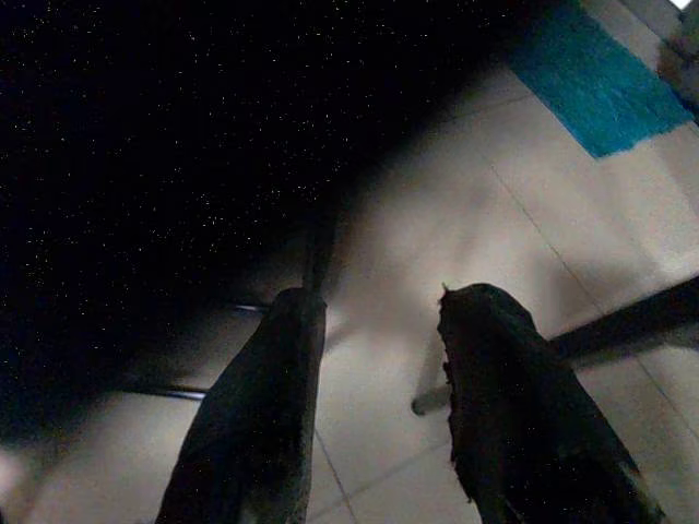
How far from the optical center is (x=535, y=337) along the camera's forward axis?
7.6 centimetres

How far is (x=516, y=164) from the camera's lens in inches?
35.77

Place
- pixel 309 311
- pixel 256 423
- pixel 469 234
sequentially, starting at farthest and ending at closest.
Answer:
pixel 469 234, pixel 309 311, pixel 256 423

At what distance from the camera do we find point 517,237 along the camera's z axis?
84.3 centimetres

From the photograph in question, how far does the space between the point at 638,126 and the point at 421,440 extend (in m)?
0.833

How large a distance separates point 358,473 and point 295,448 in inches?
26.75

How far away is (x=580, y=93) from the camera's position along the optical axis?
101.2 centimetres

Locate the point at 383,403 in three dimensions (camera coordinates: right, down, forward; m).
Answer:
(0.056, 0.237, 0.719)

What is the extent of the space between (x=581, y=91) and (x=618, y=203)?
0.993 feet

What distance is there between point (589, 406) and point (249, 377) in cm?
5.1

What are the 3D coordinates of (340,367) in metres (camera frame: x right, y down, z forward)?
(-0.015, 0.183, 0.739)

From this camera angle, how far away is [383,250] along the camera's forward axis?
82.3cm

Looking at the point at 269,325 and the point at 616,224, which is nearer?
the point at 269,325

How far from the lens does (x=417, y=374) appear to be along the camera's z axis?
745 millimetres

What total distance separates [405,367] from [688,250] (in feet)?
1.995

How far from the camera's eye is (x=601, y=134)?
960 millimetres

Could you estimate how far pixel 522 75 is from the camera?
1.026 metres

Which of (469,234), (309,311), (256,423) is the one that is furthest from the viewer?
(469,234)

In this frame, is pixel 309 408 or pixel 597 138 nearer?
pixel 309 408

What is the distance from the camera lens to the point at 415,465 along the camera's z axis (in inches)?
26.91

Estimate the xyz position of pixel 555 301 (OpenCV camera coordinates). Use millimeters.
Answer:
(375, 81, 804)

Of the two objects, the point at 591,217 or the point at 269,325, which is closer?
the point at 269,325

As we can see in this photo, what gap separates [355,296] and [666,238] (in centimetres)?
62.5
